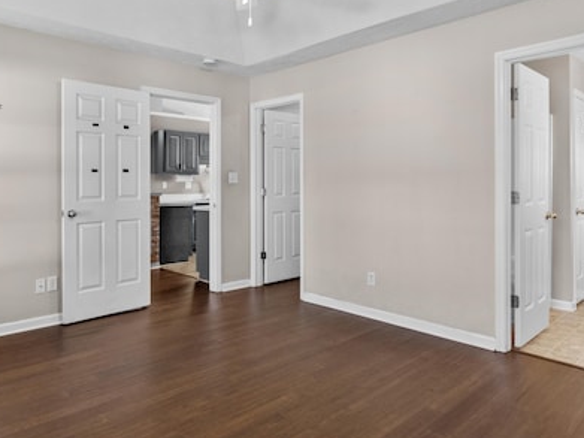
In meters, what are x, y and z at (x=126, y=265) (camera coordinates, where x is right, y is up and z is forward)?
(-1.63, -0.44, 4.22)

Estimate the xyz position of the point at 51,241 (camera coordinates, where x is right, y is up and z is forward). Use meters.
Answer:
(-2.14, -0.19, 3.78)

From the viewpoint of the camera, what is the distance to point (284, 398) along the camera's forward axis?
2666mm

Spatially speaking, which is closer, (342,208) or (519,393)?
(519,393)

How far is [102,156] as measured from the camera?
396 cm

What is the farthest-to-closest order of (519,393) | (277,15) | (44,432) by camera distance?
(277,15)
(519,393)
(44,432)

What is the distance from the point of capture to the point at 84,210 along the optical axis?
3877 mm

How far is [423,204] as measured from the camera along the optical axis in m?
3.79

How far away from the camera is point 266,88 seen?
5.05m

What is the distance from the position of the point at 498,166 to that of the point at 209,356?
101 inches

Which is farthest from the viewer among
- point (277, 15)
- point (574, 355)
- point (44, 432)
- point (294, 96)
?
point (294, 96)

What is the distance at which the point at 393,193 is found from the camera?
3.99 meters

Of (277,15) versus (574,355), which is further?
(277,15)

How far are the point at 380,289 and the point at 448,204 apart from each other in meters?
1.04

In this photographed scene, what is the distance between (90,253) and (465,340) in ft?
10.8

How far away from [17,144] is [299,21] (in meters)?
2.73

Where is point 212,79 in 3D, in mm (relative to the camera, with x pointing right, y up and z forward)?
(-916, 1609, 4845)

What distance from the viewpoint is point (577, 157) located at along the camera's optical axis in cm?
458

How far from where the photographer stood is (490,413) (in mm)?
2564

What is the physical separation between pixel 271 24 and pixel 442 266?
9.04 feet

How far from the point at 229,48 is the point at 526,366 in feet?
12.5

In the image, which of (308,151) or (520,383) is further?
(308,151)

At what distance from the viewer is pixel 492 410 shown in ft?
8.51
